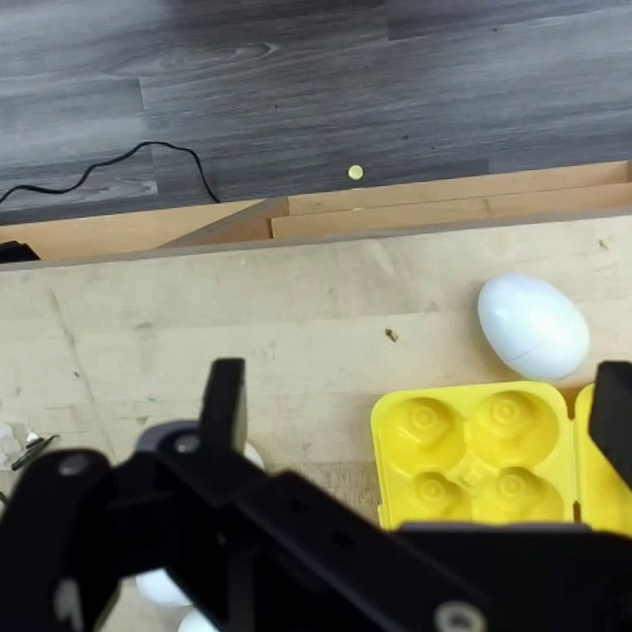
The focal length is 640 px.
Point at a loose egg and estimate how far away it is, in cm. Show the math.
Position in the image: (533, 327)
Edges: (487, 281), (576, 370)
Apparent size = √((576 - 487)² + (370 - 281)²) = 126 px
Physical size ≈ 6.2 cm
Depth = focal length × physical size / apparent size = 640 × 6.2 / 126 = 31.5 cm
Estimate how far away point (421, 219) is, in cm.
96.6
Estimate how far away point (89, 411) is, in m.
0.420
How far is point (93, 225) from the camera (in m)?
1.264
